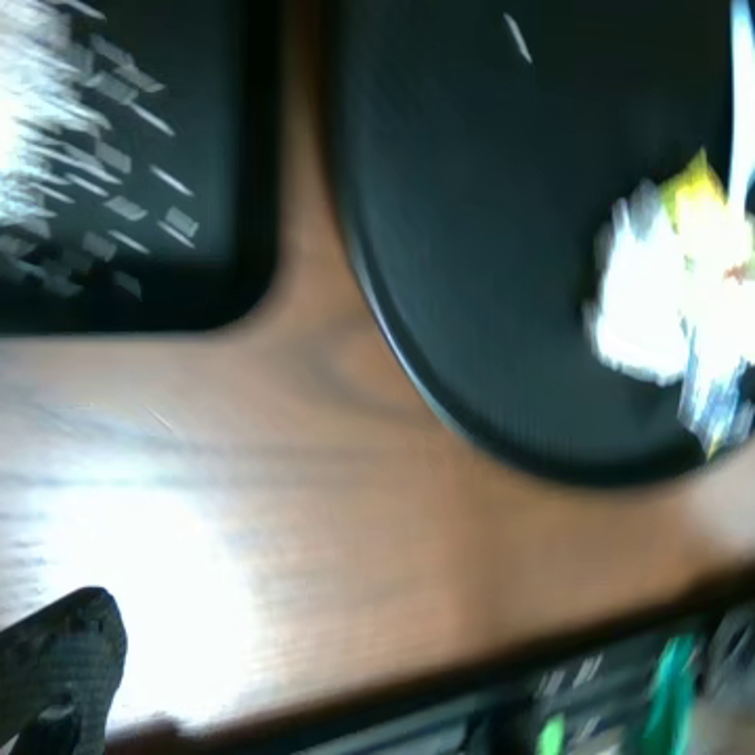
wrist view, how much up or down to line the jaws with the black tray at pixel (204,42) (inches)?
up 2.9
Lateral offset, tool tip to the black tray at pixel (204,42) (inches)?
left 3.2
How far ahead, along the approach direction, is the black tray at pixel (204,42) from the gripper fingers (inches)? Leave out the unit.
7.2
